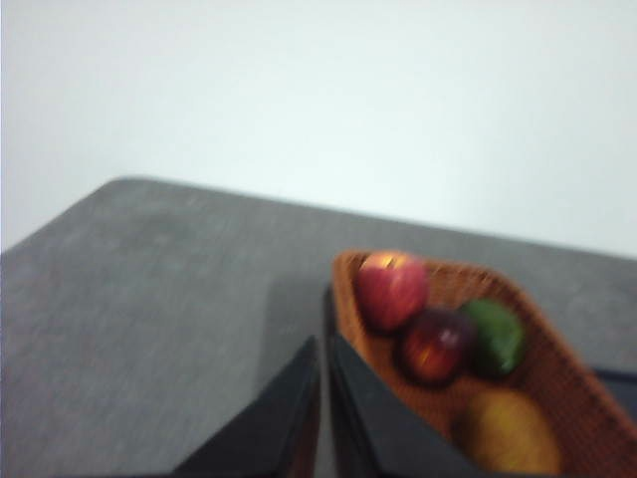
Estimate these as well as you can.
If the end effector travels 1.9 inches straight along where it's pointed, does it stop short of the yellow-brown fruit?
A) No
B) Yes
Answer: B
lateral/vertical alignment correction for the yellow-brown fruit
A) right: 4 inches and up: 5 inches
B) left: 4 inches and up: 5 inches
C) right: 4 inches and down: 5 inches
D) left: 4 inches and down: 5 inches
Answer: C
